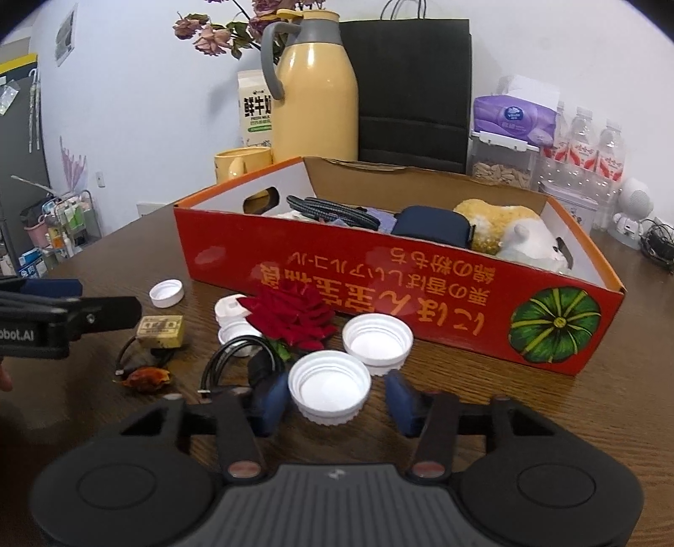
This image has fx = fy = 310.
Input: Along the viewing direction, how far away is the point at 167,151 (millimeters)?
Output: ~877 millimeters.
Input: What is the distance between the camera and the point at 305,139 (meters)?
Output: ~0.411 meters.
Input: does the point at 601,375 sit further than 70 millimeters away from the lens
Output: Yes.
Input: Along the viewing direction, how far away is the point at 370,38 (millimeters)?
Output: ~399 millimeters.
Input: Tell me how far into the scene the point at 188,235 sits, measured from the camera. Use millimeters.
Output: ~230 millimeters.
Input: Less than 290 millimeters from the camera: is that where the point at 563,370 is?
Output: Yes.
